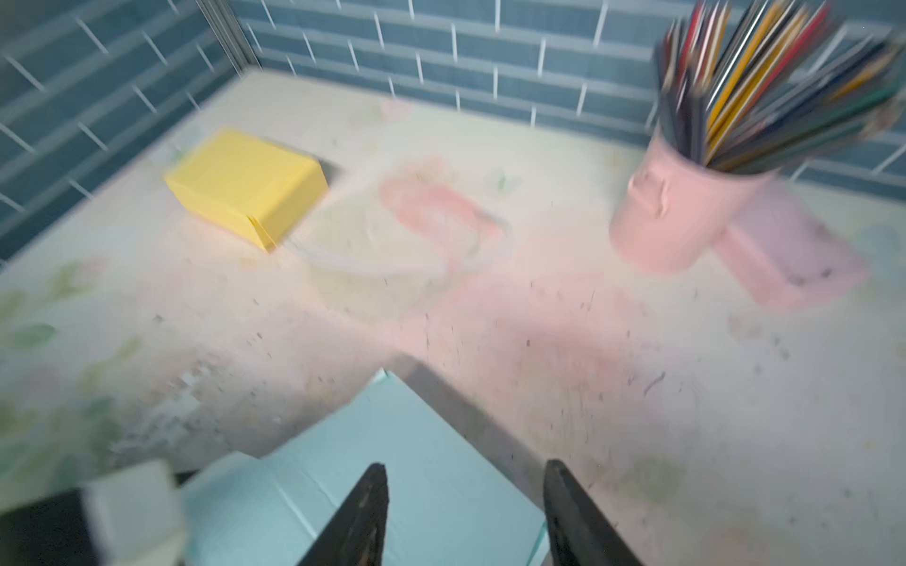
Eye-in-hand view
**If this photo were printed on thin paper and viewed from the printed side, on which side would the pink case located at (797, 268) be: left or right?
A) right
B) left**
A

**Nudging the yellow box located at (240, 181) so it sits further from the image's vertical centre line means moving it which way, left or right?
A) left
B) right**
A

